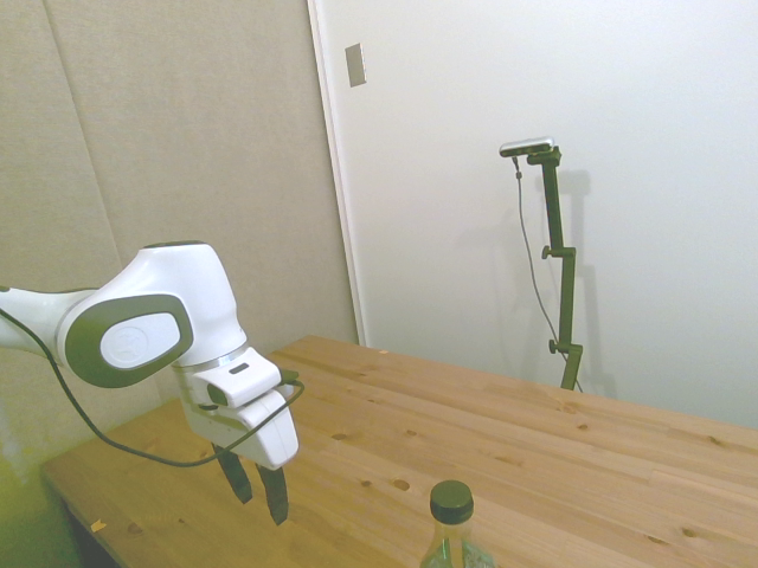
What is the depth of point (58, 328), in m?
0.454
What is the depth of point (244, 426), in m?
0.508
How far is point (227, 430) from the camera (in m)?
0.535
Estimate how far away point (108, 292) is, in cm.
44.3
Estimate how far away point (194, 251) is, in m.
0.492
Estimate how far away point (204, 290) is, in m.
0.491
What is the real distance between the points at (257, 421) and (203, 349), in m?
0.098
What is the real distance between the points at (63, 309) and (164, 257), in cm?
11.8
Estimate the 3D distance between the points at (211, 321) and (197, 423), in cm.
17.9
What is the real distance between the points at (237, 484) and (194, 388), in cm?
18.1
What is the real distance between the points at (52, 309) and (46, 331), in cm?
2.5
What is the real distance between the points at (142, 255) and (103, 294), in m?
0.059
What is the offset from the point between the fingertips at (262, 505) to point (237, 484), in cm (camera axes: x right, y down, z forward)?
-3.8, -1.9, 1.9
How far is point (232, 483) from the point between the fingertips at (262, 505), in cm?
5.0
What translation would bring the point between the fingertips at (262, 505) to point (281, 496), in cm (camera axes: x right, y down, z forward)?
3.3, -3.1, -4.1
